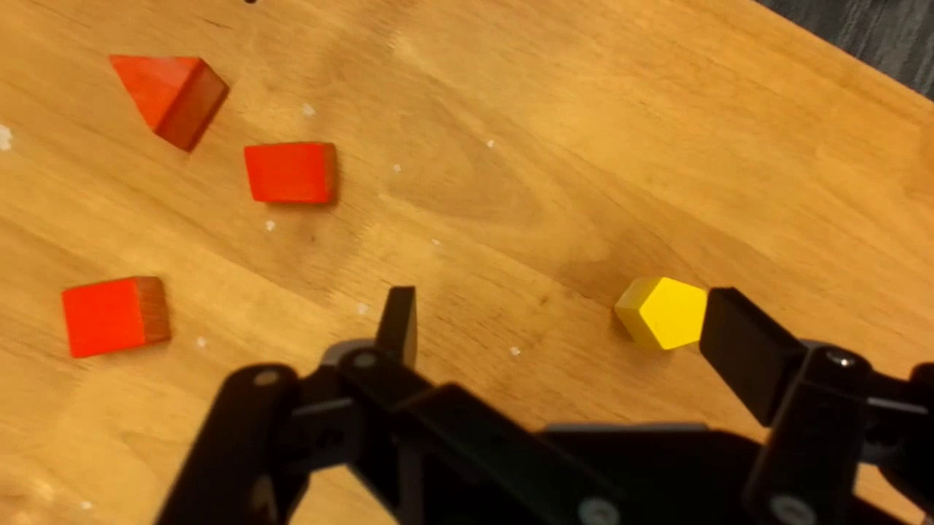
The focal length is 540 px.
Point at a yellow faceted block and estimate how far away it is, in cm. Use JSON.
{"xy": [660, 308], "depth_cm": 29.3}
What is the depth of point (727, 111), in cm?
34.8
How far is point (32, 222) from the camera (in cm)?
32.1
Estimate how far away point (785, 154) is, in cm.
34.9
